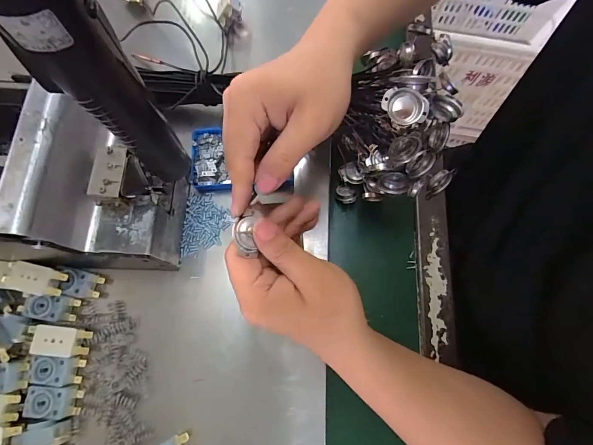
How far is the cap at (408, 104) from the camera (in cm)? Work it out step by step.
Edge pixels: (381, 106), (429, 106)
True size: about 3.8 cm
Size in the image = 429 - 381 = 48 px
Focal length: about 330 px
Distance = focal length * true size / size in the image = 330 * 3.8 / 48 = 26.1 cm
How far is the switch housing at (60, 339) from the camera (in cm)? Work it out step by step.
Edge pixels: (30, 342), (88, 348)
True size: about 5.5 cm
Size in the image = sqrt((88 - 30)^2 + (348 - 342)^2) = 58 px
Distance = focal length * true size / size in the image = 330 * 5.5 / 58 = 31.3 cm
